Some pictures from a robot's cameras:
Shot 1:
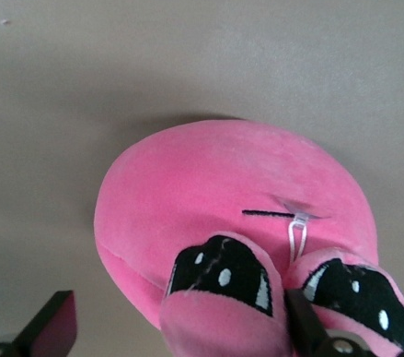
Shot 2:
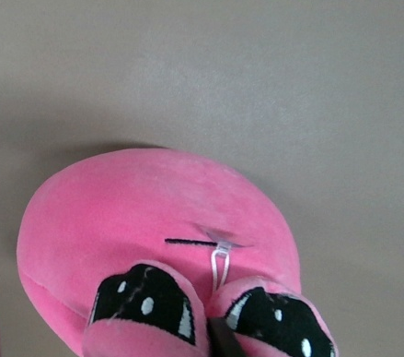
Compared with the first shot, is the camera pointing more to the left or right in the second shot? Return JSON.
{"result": "right"}
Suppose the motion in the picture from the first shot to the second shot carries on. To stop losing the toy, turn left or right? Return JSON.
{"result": "left"}
